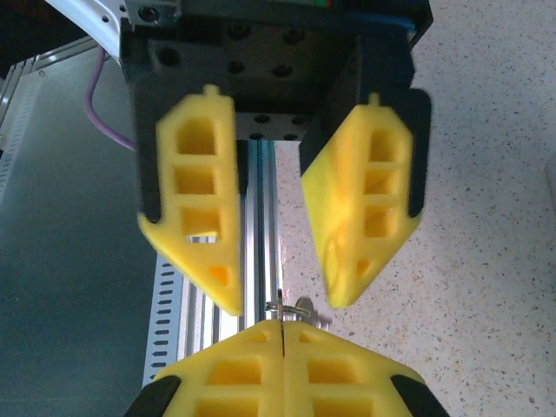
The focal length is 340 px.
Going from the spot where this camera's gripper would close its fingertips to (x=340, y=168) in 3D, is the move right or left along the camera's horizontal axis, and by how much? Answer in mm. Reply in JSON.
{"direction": "right", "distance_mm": 18}

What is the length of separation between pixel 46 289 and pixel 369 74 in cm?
51.4

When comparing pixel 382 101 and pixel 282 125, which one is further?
pixel 282 125

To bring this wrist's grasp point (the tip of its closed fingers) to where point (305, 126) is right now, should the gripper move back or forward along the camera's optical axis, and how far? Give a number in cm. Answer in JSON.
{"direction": "forward", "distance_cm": 5.4}

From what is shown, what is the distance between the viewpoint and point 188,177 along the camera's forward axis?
9.4 cm

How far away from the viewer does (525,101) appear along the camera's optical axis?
340 mm

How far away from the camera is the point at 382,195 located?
0.341 feet

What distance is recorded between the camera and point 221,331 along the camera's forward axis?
350 mm

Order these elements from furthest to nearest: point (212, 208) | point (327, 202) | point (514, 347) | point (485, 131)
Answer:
point (485, 131)
point (514, 347)
point (327, 202)
point (212, 208)

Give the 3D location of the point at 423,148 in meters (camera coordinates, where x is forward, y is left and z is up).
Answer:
(0.106, -0.045, 0.020)

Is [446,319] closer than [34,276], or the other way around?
[446,319]

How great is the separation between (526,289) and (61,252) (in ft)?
1.795

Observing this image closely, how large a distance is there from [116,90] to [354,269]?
609 mm

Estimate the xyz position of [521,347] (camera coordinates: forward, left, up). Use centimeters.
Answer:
(26.3, -19.0, -10.6)

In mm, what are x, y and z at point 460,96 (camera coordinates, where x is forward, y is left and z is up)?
(365, -196, 125)

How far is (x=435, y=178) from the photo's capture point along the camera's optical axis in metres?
0.339

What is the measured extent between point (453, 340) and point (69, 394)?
410 mm

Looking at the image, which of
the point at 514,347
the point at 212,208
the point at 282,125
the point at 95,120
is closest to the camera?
the point at 212,208

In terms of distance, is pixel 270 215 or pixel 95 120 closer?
pixel 95 120

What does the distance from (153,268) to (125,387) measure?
0.430 feet

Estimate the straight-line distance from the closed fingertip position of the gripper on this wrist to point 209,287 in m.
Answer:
0.025

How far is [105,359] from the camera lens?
0.385m

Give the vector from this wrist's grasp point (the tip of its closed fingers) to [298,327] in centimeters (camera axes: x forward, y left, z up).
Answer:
(-0.9, -0.3, 0.6)

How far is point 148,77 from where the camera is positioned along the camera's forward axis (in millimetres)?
88

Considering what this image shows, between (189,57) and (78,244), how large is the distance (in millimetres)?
463

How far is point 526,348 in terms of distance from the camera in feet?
0.858

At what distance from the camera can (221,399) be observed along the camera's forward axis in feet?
0.190
